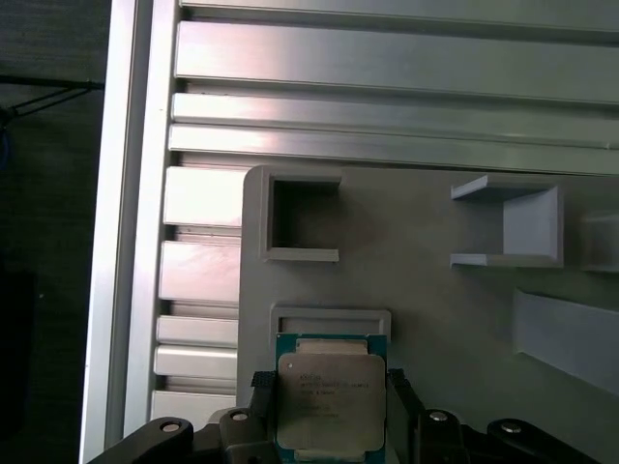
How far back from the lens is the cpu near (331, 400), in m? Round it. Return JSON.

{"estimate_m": 0.15}

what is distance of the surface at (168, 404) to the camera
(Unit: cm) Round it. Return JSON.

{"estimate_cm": 20}

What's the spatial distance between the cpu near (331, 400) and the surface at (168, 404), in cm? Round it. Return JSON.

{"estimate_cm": 10}

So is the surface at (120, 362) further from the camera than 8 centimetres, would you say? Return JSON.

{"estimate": true}

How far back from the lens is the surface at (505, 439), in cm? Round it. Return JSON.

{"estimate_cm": 10}

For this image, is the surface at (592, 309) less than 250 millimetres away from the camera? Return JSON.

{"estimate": true}

